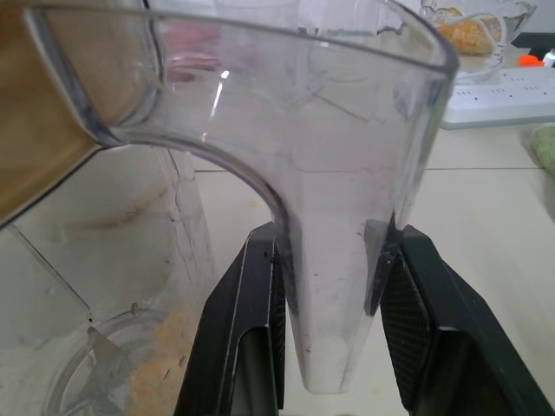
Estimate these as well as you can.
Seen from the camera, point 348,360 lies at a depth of 0.10 meters.
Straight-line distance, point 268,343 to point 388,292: 0.03 meters.
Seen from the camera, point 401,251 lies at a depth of 0.07 meters.
